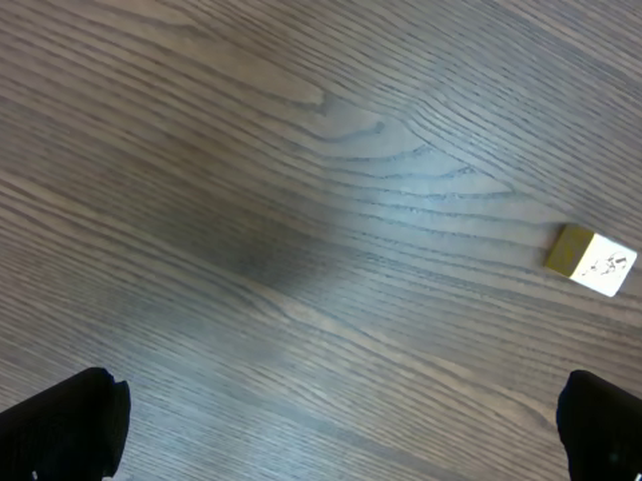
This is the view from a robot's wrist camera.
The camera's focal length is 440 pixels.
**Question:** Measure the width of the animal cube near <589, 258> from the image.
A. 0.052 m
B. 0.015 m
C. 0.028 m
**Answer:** C. 0.028 m

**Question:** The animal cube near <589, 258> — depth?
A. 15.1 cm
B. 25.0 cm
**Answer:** B. 25.0 cm

